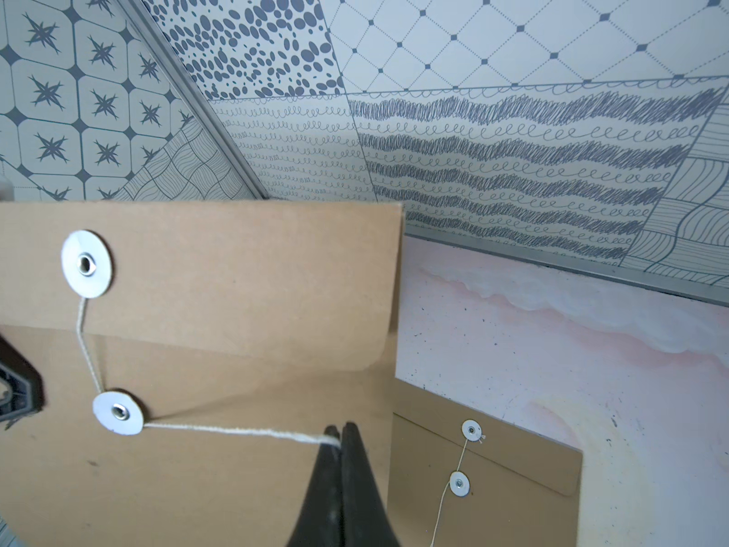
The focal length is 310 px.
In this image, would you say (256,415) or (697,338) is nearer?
(256,415)

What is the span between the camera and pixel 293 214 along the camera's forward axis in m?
0.085

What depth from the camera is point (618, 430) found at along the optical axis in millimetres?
399

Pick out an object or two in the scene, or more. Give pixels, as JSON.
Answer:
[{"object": "white string", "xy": [234, 431]}]

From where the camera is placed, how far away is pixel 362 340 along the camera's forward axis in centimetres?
8.7

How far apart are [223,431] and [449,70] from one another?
0.433m

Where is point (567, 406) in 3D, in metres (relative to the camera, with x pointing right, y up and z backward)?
(0.257, -0.159, -0.423)

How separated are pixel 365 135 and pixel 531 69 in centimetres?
25.5

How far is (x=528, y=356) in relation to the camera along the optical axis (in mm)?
465

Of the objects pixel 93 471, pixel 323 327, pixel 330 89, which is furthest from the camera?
pixel 330 89

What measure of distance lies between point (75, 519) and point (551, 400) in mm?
488

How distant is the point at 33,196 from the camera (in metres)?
0.462

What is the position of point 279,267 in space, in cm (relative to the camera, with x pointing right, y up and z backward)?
(-2.5, 0.2, -8.8)

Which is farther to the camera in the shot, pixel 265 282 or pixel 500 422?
pixel 500 422

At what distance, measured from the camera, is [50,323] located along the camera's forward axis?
0.373 ft

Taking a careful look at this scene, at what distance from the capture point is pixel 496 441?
41.8 cm

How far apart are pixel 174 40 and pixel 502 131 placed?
0.619 m

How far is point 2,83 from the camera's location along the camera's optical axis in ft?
1.334
